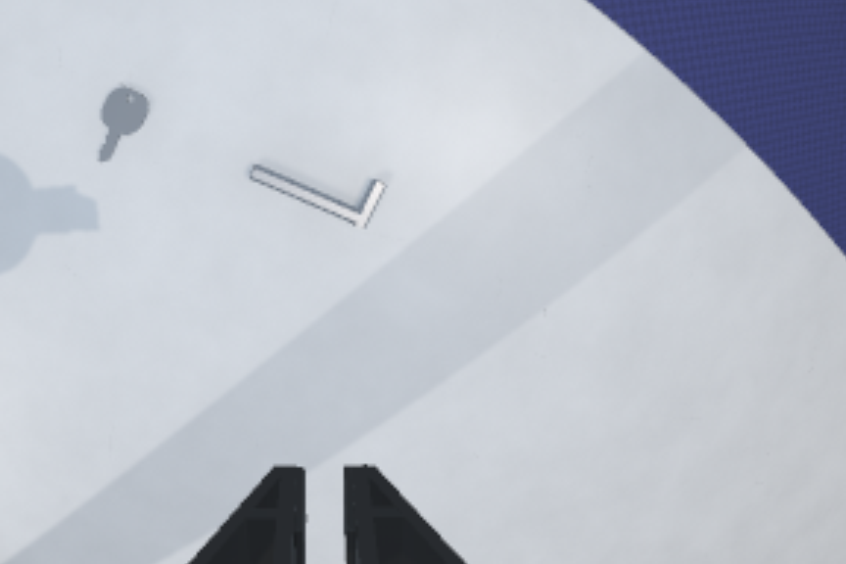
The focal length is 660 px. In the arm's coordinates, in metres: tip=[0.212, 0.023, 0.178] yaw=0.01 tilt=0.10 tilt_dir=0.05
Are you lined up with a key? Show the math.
Key: pixel (121, 118)
Where the gripper would land: (278, 236)
Offset right in the picture ~ -0.086 m
Offset up in the picture ~ 0.074 m
Picture right, in the arm's axes = (cos(yaw), sin(yaw)) = (cos(0.01), sin(0.01)) = (1.000, 0.010)
Picture up, in the arm's axes = (-sin(yaw), cos(yaw)) = (-0.010, 1.000)
Move = offset right * picture right + offset up * picture up = -0.086 * (1.000, 0.010) + 0.074 * (-0.010, 1.000) = (-0.087, 0.073) m
Goal = tip + move = (0.212, 0.023) + (-0.087, 0.073) = (0.125, 0.096) m
Length of the move = sqrt((-0.087)**2 + 0.073**2) = 0.114 m
Lined up (within 0.02 m)? 0.114 >= 0.02, so no
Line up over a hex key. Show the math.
Hex key: pixel (321, 198)
Where the gripper would land: (278, 236)
Offset right in the picture ~ 0.024 m
Offset up in the picture ~ 0.024 m
Picture right, in the arm's axes = (cos(yaw), sin(yaw)) = (cos(0.01), sin(0.01)) = (1.000, 0.010)
Picture up, in the arm's axes = (-sin(yaw), cos(yaw)) = (-0.010, 1.000)
Move = offset right * picture right + offset up * picture up = 0.024 * (1.000, 0.010) + 0.024 * (-0.010, 1.000) = (0.024, 0.024) m
Goal = tip + move = (0.212, 0.023) + (0.024, 0.024) = (0.236, 0.047) m
Length of the move = sqrt(0.024**2 + 0.024**2) = 0.034 m
Already lined up (within 0.02 m)? 0.034 >= 0.02, so no
